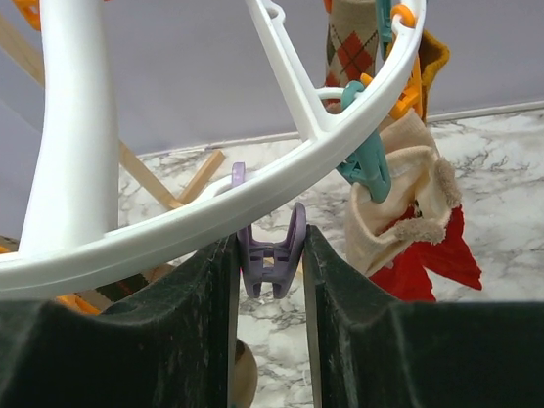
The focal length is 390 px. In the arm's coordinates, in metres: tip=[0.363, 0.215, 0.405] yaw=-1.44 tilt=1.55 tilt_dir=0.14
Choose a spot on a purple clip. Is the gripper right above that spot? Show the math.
Purple clip: at (286, 251)
Going straight down, the gripper lands at: (387, 402)
Offset right in the image ≈ 0.006 m, after correcting for the viewing angle (in raw pixels, the point is left of the landing spot)
Offset up in the image ≈ -0.008 m, after correcting for the viewing angle (in raw pixels, the point is above the landing spot)
Image right, in the arm's axes = (cos(yaw), sin(yaw)) = (cos(-1.44), sin(-1.44)) = (0.130, -0.991)
Image up, in the arm's axes = (-sin(yaw), cos(yaw)) = (0.991, 0.130)
Move = offset right × image right + offset up × image up = 0.006 × (0.130, -0.991) + (-0.008) × (0.991, 0.130) = (-0.007, -0.007) m
Target = tip + move = (0.363, 0.215) + (-0.007, -0.007) = (0.356, 0.208) m
Distance to move = √((-0.007)² + (-0.007)²) = 0.010 m
Lined up (within 0.02 m)? 0.010 < 0.02, so yes
